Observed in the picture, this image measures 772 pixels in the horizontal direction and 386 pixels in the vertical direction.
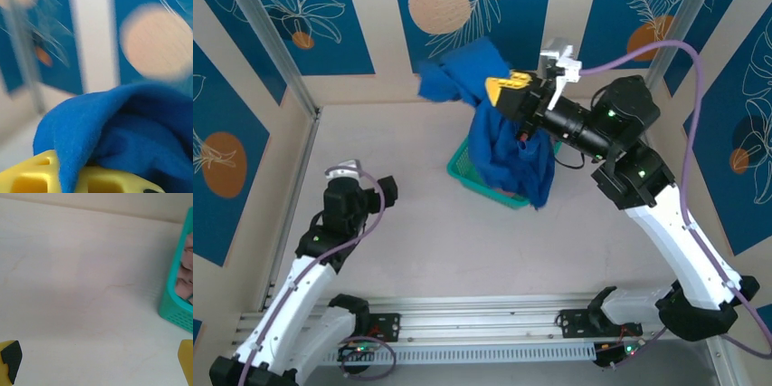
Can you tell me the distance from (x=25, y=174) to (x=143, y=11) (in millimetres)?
506

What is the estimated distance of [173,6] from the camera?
47.2 cm

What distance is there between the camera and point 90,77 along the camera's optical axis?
0.720 meters

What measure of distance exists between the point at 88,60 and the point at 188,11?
30.9 centimetres

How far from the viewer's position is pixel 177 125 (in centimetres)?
10.5

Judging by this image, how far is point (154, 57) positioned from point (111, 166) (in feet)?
1.668

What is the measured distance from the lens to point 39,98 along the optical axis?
0.957 m

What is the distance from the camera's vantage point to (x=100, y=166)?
78 mm

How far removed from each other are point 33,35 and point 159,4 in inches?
18.46

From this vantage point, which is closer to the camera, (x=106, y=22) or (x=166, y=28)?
(x=166, y=28)

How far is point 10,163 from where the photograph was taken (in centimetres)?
74.3

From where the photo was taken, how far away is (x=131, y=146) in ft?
0.264

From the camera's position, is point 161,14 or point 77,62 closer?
point 161,14

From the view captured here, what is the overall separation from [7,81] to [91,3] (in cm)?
45.4

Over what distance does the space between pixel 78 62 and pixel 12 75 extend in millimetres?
296

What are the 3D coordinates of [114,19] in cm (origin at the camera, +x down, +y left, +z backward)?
(-19.1, -4.3, -56.4)

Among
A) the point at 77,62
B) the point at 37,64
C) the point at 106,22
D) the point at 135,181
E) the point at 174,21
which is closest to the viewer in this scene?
the point at 135,181

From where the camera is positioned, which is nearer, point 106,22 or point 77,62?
point 106,22

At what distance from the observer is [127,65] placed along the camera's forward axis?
2.012 feet

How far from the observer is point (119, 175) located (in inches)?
2.91

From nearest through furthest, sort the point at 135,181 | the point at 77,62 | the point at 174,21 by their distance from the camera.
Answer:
the point at 135,181 < the point at 174,21 < the point at 77,62

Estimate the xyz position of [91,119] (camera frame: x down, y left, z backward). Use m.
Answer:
(0.007, 0.002, -0.073)

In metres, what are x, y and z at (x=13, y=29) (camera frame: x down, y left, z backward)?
(-0.244, 0.300, -0.786)
